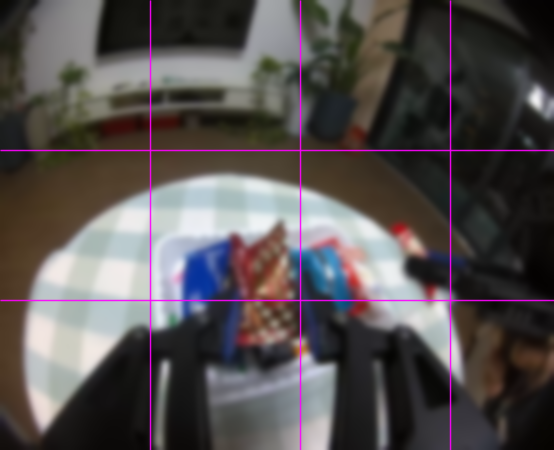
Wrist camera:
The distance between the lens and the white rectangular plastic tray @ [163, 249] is twenty-three centimetres.
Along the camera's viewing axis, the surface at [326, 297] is nine centimetres out.
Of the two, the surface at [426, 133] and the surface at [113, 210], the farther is the surface at [426, 133].
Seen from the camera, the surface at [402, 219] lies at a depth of one hundred thirty-eight centimetres.
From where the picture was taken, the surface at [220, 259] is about twenty centimetres away.
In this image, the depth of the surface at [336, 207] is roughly forty-two centimetres.
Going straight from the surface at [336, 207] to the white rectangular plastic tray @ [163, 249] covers thirty-three centimetres.
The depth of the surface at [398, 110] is one hundred ninety-five centimetres.
